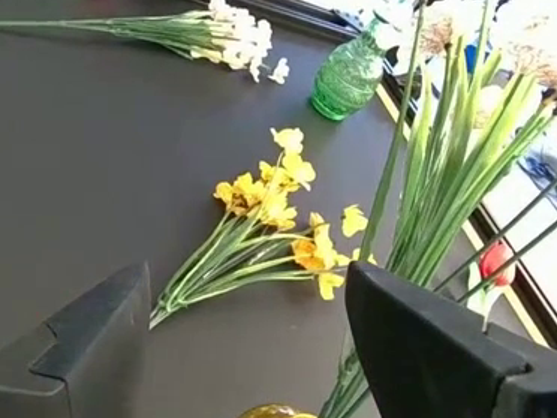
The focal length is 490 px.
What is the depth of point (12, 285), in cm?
31.3
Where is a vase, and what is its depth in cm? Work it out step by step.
Location: (351, 69)
Endpoints: (317, 110), (379, 47)
Span in the image = sqrt((379 - 317)^2 + (110 - 47)^2) = 88 px
Actual span: about 10.3 cm
Depth = focal length * actual span / span in the image = 490 * 10.3 / 88 = 57.4 cm
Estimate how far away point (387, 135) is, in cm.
66.5
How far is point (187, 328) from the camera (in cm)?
34.5
